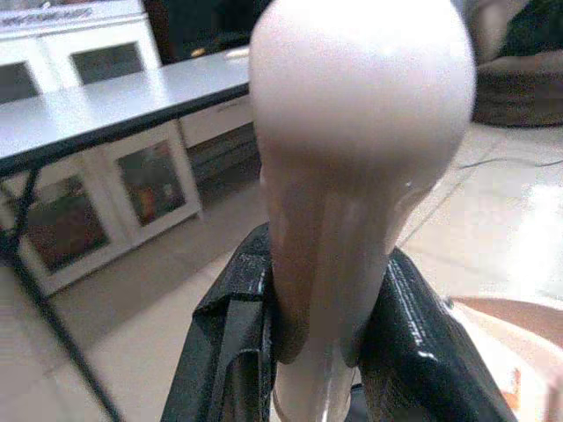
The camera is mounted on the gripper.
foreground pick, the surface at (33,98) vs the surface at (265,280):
surface at (265,280)
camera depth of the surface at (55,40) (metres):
1.060
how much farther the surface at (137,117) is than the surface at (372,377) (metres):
0.584
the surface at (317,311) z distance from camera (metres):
0.062
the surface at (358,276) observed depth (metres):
0.057
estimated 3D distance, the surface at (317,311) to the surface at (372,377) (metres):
0.016
